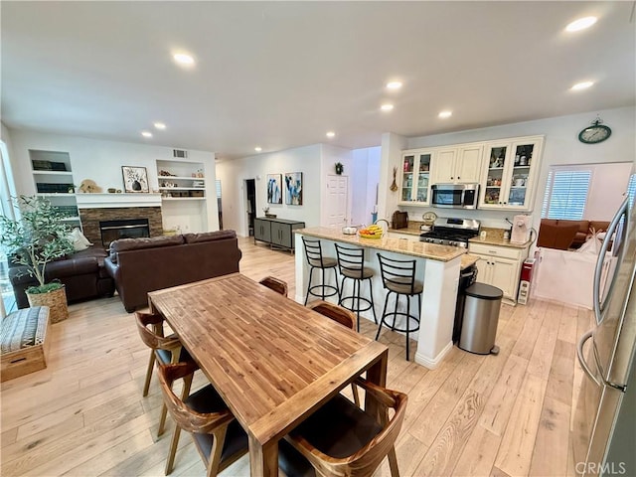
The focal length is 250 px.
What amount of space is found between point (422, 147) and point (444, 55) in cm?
304

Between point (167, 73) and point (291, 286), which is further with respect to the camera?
point (291, 286)

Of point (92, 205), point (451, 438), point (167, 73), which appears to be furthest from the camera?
point (92, 205)

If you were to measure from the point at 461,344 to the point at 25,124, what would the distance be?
7430 millimetres

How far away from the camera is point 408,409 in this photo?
189 centimetres

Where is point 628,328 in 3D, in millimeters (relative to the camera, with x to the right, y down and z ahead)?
(1114, 323, 906)

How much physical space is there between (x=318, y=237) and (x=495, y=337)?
218cm

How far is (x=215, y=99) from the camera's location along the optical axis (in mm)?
3096

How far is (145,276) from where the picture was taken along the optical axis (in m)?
3.37

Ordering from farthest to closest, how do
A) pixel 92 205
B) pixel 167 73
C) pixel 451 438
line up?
pixel 92 205 → pixel 167 73 → pixel 451 438

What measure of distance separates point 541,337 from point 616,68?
2651 mm

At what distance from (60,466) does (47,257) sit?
2498 millimetres

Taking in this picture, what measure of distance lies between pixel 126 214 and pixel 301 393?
22.1ft

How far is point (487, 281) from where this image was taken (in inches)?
147

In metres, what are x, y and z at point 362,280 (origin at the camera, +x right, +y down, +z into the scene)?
(0.54, 0.52, 3.08)

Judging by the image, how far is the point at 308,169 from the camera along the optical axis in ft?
20.6

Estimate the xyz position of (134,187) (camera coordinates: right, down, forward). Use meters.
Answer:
(-4.44, -1.24, 6.12)

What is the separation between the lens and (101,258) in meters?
3.86

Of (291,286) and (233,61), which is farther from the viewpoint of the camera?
(291,286)

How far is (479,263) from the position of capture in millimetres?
3812

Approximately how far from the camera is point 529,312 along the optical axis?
3396mm

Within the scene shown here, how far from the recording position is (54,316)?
10.00 feet
